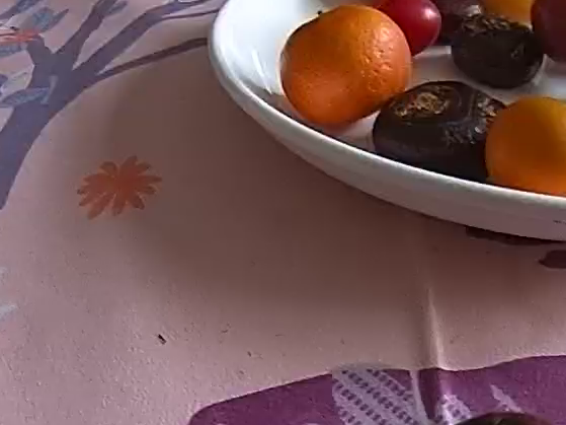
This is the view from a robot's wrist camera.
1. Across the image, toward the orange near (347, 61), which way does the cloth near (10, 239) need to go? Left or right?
right
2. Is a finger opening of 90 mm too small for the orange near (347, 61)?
no
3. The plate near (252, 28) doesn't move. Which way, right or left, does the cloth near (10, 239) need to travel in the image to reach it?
right
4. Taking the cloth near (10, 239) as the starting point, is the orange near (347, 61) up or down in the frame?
up
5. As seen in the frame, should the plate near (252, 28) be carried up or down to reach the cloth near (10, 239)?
down
